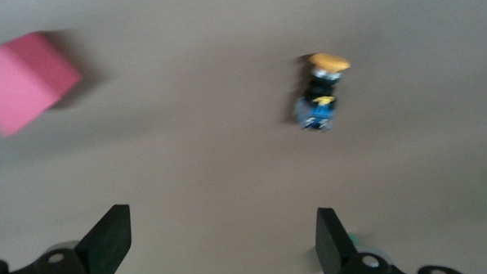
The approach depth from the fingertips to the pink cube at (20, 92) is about 10 cm.
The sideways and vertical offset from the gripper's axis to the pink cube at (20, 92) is 18 cm to the left and 6 cm up.
